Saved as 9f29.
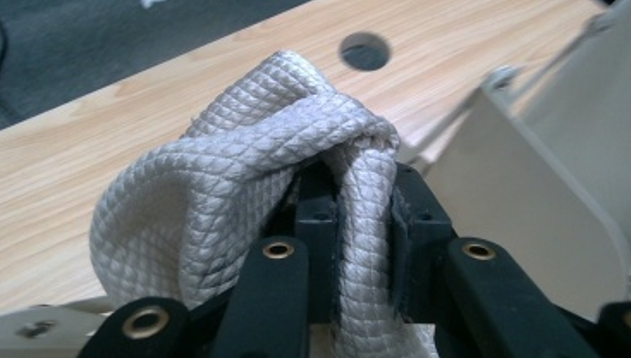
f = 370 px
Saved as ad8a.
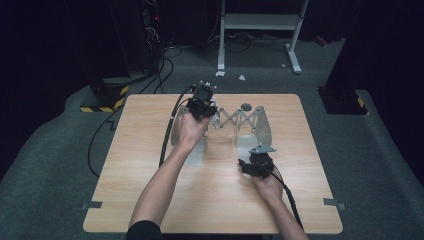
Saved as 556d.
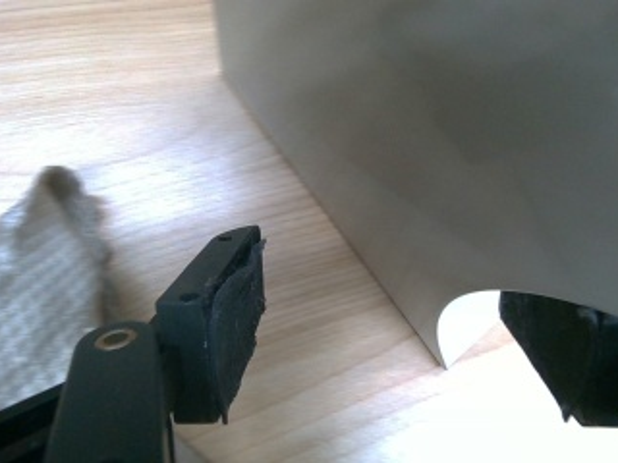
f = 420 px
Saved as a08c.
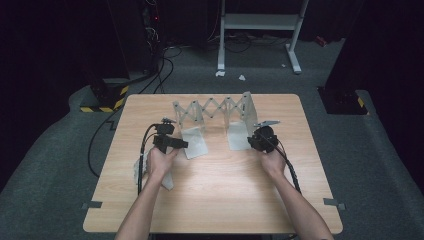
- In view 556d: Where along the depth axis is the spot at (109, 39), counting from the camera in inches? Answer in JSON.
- {"estimate_in": 6.2}
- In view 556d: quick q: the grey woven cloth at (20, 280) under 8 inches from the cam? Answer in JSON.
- {"estimate": true}
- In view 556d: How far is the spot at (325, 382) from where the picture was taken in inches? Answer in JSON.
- {"estimate_in": 5.6}
